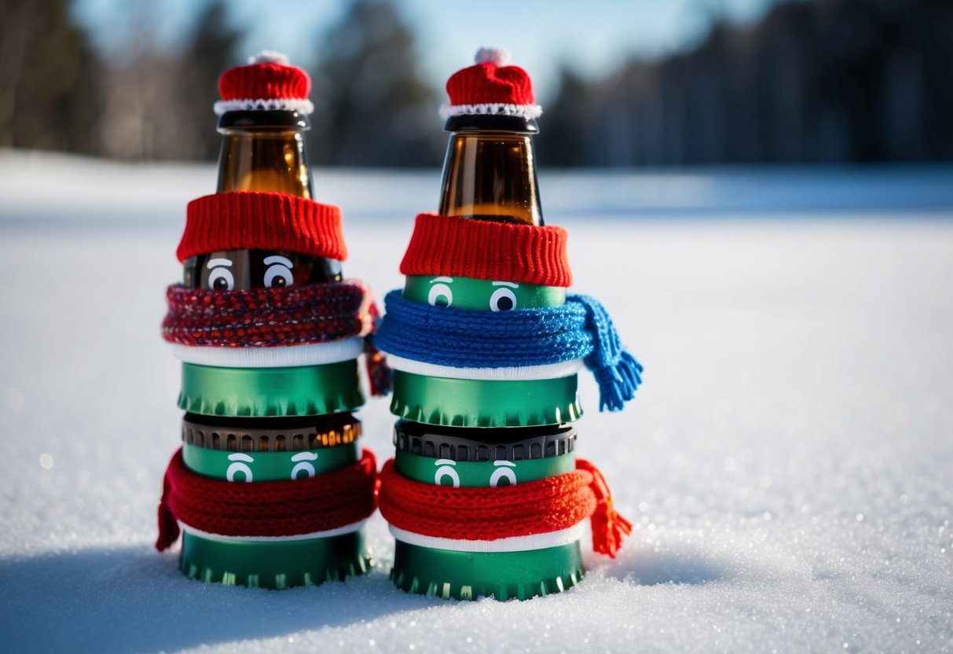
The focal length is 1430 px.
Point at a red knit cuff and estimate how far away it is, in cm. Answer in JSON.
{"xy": [488, 250], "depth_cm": 42.5}
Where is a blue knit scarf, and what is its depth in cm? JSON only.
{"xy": [513, 339], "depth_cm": 42.4}
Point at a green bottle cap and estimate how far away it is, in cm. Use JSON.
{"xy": [274, 560], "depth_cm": 45.0}
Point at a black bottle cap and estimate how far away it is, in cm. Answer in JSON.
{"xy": [483, 442], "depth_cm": 43.2}
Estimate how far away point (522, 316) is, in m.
0.426
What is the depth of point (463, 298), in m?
0.430
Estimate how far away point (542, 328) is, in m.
0.428
